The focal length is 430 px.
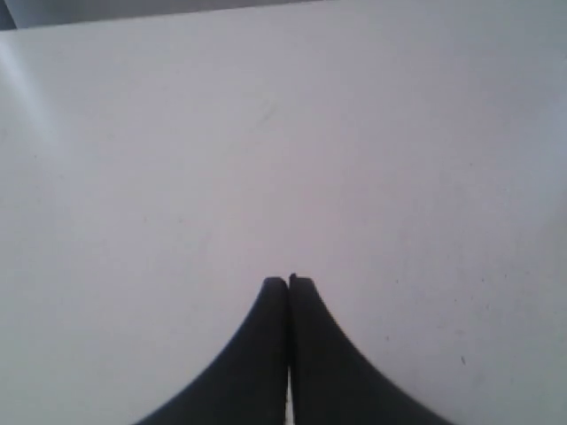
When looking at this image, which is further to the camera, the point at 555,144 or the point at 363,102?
the point at 363,102

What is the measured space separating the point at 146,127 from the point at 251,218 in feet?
0.554

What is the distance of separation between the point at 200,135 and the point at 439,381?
0.927 feet

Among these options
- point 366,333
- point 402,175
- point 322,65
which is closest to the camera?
point 366,333

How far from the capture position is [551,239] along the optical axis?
29.1cm

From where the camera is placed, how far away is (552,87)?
17.29 inches

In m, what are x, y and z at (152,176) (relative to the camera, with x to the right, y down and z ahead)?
(-0.107, -0.014, 0.363)

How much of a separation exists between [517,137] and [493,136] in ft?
0.065

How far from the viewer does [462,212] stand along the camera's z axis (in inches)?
12.34

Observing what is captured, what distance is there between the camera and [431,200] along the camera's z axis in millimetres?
324

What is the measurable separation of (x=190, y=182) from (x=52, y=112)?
20.1 centimetres

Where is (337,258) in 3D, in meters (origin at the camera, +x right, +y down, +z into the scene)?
(0.037, 0.043, 0.288)

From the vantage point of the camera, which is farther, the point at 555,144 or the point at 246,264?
the point at 555,144

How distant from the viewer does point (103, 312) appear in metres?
0.266

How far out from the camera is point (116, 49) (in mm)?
573

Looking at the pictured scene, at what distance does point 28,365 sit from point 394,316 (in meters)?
0.206

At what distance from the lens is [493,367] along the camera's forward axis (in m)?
0.229

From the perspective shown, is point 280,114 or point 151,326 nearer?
point 151,326

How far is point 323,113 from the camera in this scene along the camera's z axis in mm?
424

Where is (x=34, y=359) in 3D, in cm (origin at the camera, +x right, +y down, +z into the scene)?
(-13.7, 9.3, 24.4)

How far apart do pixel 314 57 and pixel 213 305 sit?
35.4cm

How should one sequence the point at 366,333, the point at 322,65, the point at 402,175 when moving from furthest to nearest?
the point at 322,65, the point at 402,175, the point at 366,333

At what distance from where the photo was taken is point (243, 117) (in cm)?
42.7
